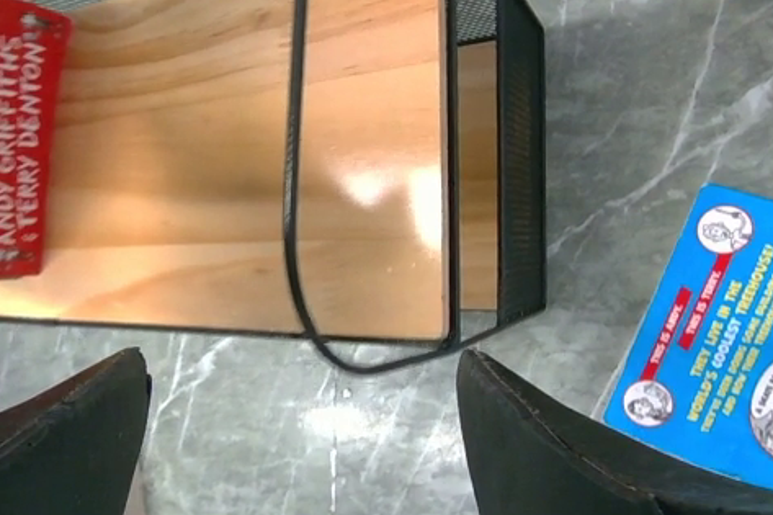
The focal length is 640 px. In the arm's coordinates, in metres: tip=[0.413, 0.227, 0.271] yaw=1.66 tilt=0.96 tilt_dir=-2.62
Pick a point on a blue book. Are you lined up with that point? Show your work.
Blue book: pixel (726, 381)
Going straight down, the gripper lands at: (440, 332)
Error right in the picture ~ 0.089 m
Error up in the picture ~ -0.032 m
Picture right, in the arm's axes = (cos(yaw), sin(yaw)) = (cos(1.66), sin(1.66)) = (-0.089, 0.996)
Picture up, in the arm's axes = (-sin(yaw), cos(yaw)) = (-0.996, -0.089)
Move = error right * picture right + error up * picture up = 0.089 * (-0.089, 0.996) + (-0.032) * (-0.996, -0.089) = (0.024, 0.091) m
New position = tip + move = (0.413, 0.227) + (0.024, 0.091) = (0.437, 0.318) m
Length of the move = sqrt(0.024**2 + 0.091**2) = 0.094 m
Lined up (within 0.02 m)? 0.094 >= 0.02, so no
